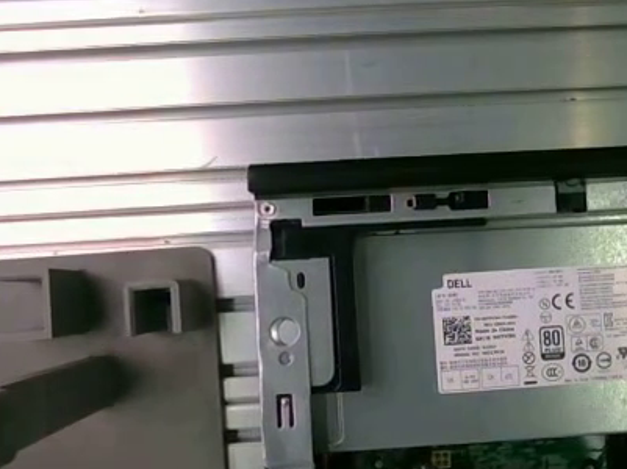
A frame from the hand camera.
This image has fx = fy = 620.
- Camera-to-point (498, 263) range? In millimetres, please. Number only.
= 217
- depth of the grey moulded holder at (53, 415)
In millimetres, please. Number only.
= 299
- Quick one: depth of point (194, 229)? In millimetres, please. Number only.
= 386
- Distance from camera to point (537, 179): does it exceed 430 mm? Yes or no?
= no
- Estimate how far from the lens point (438, 133) is. In millimetres, please. Number only.
= 381
